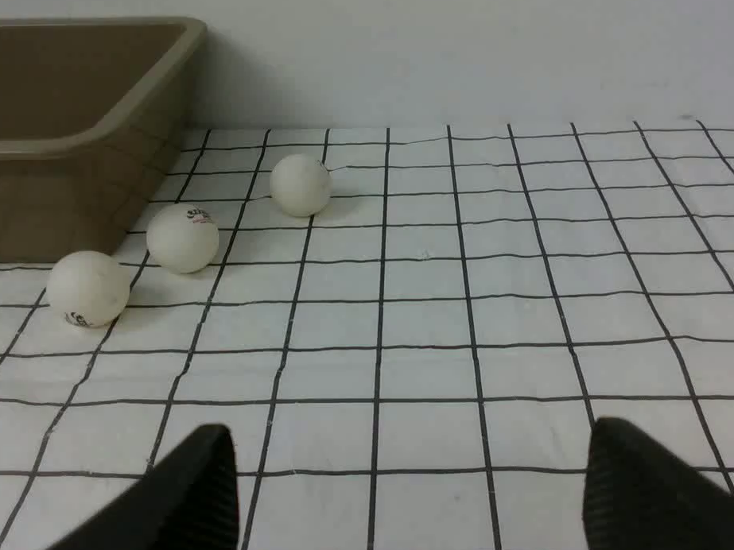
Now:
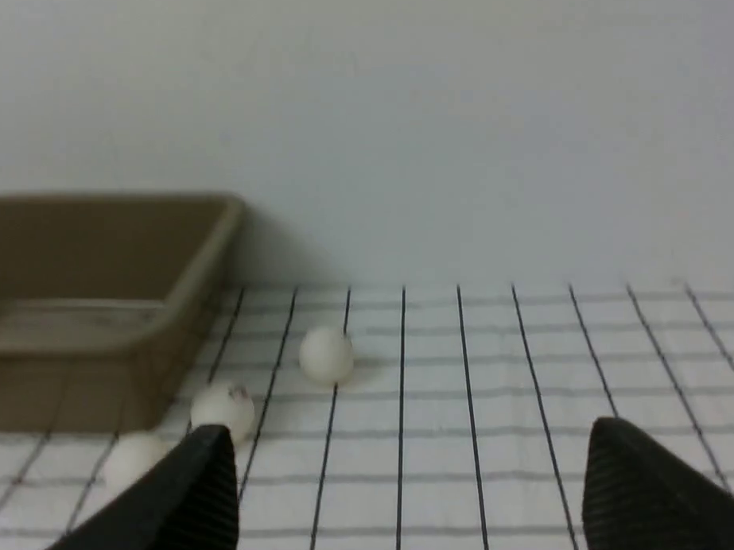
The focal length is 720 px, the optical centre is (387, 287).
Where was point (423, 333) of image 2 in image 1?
[409, 168]
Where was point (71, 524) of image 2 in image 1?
[11, 347]
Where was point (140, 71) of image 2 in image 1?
out of view
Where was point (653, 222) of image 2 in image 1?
[667, 46]
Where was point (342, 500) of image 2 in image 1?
[316, 320]
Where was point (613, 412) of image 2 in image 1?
[618, 238]
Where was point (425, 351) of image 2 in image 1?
[411, 185]
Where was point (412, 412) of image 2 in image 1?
[395, 242]
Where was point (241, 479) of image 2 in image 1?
[204, 304]
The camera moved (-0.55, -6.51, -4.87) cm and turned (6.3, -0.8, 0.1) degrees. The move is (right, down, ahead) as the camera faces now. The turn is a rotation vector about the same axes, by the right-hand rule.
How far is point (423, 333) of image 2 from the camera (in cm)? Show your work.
In image 1: (409, 168)
Lens distortion: small
With the camera's turn undone = (409, 168) rotated by (-6.3, 0.8, -0.1) degrees = (419, 248)
Disparity in y = 248 - 333 = -85 px
Pixels from centre = 248 - 287 = -39 px
Depth = (focal length * move down - pixels from centre * move ahead) / disparity = (720 * (-6.51) - (-39) * (-4.87)) / (-85) = (-4687.2 - 189.93) / (-85) = -4877.13 / (-85) = 57.4 cm
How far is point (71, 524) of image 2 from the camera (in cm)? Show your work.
In image 1: (11, 347)
Lens distortion: small
With the camera's turn undone = (11, 347) rotated by (-6.3, 0.8, -0.1) degrees = (18, 428)
Disparity in y = 428 - 524 = -96 px
Pixels from centre = 428 - 287 = 141 px
Depth = (focal length * move down - pixels from centre * move ahead) / disparity = (720 * (-6.51) - 141 * (-4.87)) / (-96) = (-4687.2 - (-686.67)) / (-96) = -4000.53 / (-96) = 41.7 cm
